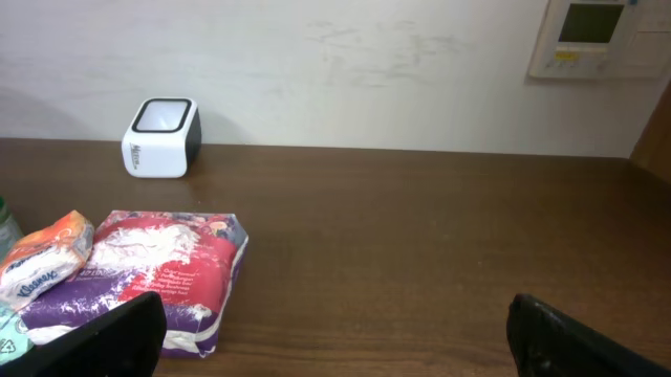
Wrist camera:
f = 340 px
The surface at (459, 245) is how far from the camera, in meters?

0.391 m

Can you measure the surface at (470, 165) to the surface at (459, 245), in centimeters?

23.7 cm

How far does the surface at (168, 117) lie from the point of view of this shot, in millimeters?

519 mm

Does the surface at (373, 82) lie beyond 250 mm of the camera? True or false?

true

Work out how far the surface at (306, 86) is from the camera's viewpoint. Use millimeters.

578 mm

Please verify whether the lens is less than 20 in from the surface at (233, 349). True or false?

true

